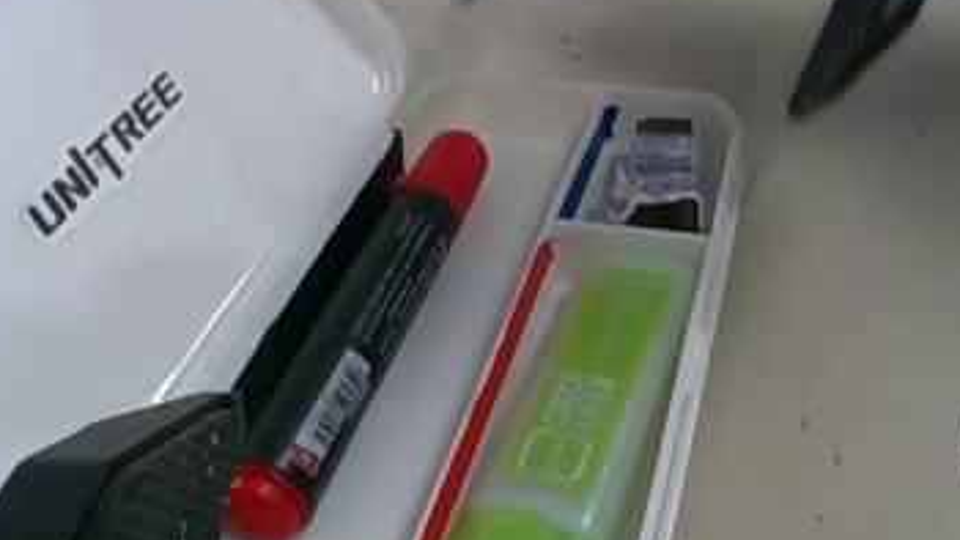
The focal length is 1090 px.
Query: In this image, is the red marker narrower than 3 centimeters? Return a boolean.
Result: True
Query: Range to the red marker? (in cm) Roughly is fine.
Result: Approx. 22 centimeters.
Query: If I'm looking through this camera, how far away is the green highlighter? (in cm) Roughly is fine.
Result: Approx. 19 centimeters.
Query: Between the red marker and the green highlighter, how far is it? (in cm) Roughly is fine.
Result: Approx. 6 centimeters.
